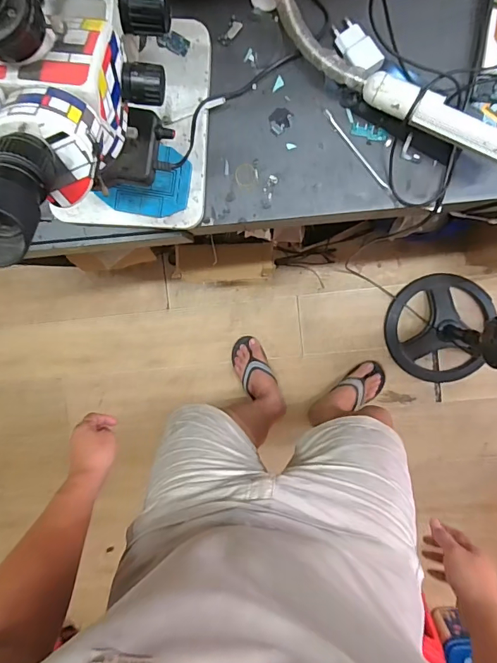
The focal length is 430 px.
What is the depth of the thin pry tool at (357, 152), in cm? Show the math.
Edges: (324, 111), (390, 195)
Real span parallel to the image plane ≈ 13.8 cm
Span in pixels = sqrt((390 - 324)^2 + (195 - 111)^2) = 107 px
Depth = focal length * real span / span in pixels = 430 * 13.8 / 107 = 55.5 cm
